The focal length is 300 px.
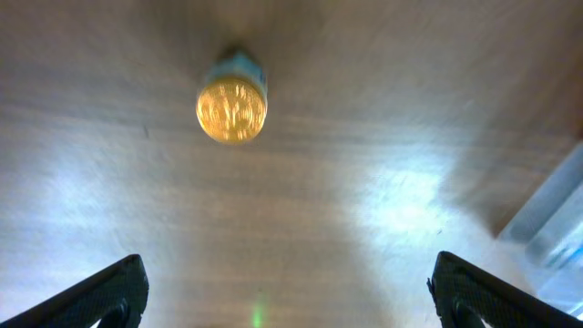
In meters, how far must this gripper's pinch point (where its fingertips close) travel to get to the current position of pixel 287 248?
0.22

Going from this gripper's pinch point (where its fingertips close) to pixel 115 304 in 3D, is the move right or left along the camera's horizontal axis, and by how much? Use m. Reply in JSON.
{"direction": "left", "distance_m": 0.047}

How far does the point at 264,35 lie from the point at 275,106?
5.1 cm

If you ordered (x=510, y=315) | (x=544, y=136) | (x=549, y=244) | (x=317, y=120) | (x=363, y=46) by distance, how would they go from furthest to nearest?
1. (x=549, y=244)
2. (x=544, y=136)
3. (x=317, y=120)
4. (x=363, y=46)
5. (x=510, y=315)

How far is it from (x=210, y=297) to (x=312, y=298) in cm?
12.1

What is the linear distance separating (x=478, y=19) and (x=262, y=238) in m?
0.25

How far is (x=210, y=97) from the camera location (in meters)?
0.16

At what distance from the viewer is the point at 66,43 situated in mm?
191

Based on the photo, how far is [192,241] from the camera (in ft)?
0.96

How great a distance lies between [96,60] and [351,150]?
0.649 feet

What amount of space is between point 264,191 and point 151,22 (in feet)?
0.51

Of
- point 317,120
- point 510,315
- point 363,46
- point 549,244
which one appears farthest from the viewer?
point 549,244

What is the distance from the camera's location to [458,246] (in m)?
0.33

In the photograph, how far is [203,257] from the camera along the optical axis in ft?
1.00

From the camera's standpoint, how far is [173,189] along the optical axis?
258 millimetres

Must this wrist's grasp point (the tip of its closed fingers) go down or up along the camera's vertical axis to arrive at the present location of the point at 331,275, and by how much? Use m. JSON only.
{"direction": "down", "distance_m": 0.093}

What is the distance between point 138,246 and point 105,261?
43mm

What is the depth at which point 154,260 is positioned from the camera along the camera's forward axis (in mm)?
303

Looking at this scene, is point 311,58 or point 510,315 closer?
point 510,315

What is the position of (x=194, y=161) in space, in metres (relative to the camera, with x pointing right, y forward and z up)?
(-0.081, 0.244, 0.002)

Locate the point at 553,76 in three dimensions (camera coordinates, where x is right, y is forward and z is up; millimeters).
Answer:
(203, 227, 68)

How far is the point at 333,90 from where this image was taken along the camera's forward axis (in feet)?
0.72

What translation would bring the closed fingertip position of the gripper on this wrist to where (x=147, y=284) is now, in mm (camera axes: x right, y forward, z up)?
(-47, 1, -6)

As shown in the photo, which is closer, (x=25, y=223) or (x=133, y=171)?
(x=133, y=171)

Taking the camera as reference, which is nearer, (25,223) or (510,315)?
(510,315)

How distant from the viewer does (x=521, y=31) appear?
20.7 centimetres

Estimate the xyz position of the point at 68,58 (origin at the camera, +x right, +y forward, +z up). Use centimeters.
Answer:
(-14.9, 19.5, 7.1)
